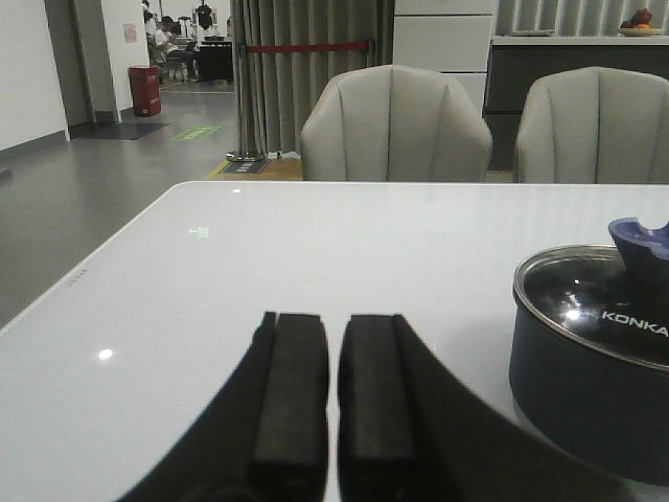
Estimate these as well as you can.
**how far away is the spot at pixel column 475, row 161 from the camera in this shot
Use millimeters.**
approx. 1290 mm

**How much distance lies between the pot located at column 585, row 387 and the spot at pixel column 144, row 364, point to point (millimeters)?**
approx. 333 mm

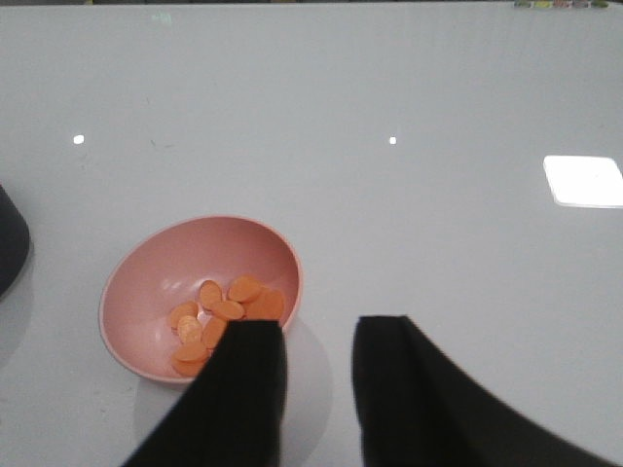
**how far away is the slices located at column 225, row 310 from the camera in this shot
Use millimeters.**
approx. 360 mm

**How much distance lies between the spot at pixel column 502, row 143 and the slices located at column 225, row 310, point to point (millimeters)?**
approx. 342 mm

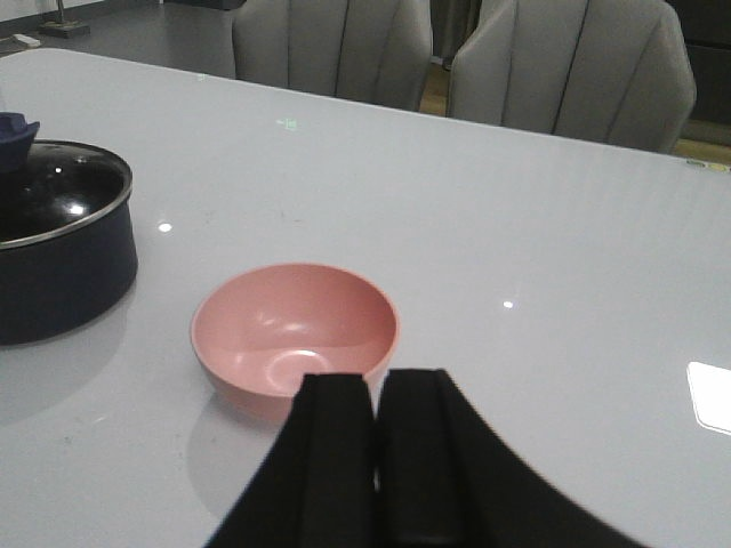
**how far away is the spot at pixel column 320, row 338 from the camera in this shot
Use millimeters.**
approx. 420 mm

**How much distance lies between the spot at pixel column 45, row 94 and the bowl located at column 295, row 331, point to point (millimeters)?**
approx. 674 mm

